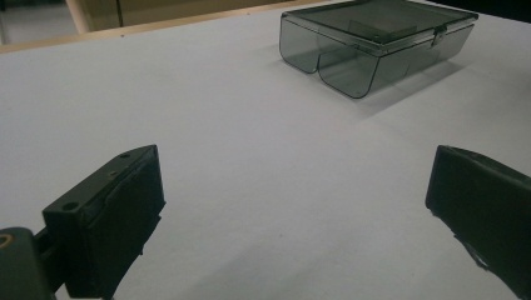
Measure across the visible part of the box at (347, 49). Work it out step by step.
Real size ≈ 20.9 cm
Endpoints: (279, 49), (460, 49)
Size in the image = 460 - 279 = 181 px
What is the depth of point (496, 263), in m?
0.064
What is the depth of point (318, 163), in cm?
18.6
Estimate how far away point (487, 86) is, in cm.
28.7
